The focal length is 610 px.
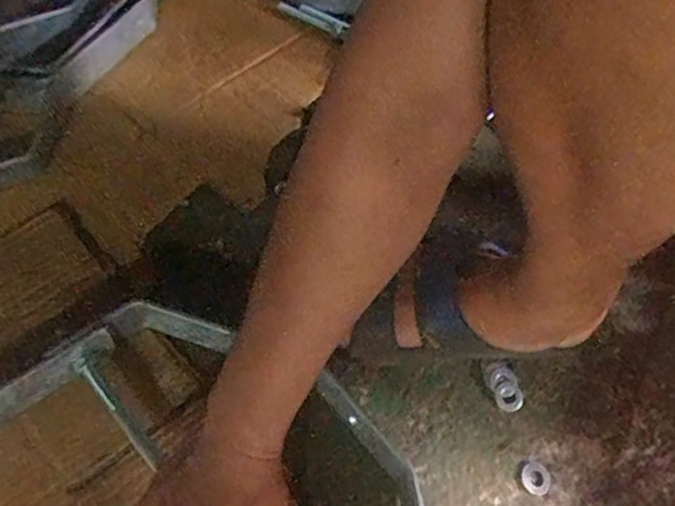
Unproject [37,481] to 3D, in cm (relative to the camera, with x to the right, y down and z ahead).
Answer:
(-22.3, 17.0, 45.2)

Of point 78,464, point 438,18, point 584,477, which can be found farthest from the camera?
point 584,477

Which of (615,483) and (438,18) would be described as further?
(615,483)

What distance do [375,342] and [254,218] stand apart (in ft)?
0.54

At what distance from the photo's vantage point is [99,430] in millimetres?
472

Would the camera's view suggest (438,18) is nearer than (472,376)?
Yes

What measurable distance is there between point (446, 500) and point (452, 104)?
0.32 m

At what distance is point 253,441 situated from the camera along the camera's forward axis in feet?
1.27

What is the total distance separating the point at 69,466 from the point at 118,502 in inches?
1.86

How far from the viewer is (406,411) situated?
519 millimetres

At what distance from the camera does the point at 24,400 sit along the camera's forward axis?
0.47 m

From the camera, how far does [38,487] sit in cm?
45.0

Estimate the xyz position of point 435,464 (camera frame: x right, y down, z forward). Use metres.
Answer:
(0.080, 0.174, 0.500)

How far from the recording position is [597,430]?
21.04 inches

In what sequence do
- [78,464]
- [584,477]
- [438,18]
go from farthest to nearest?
1. [584,477]
2. [78,464]
3. [438,18]

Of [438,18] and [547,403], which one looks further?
[547,403]

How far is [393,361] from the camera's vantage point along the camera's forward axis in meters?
0.54

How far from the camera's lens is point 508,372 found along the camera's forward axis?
0.54m

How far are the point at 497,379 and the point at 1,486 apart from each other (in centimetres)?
40.3

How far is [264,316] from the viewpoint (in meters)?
0.38

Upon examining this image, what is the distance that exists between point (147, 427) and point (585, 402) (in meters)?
0.38

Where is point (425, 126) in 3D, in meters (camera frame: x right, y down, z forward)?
(0.048, -0.070, 0.335)

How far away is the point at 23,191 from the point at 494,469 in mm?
493
